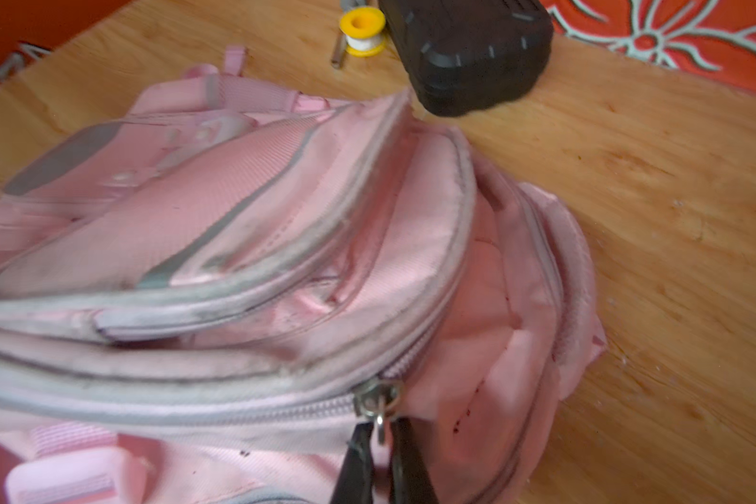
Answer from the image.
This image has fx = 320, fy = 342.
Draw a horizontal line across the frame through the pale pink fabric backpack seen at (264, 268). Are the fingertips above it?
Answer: no
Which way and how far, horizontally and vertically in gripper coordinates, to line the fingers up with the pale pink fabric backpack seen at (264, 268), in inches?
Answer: 1.4in left, 1.5in up
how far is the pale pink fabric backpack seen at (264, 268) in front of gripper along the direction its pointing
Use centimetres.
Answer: ~2.5cm
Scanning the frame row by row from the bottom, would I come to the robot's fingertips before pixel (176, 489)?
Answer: no
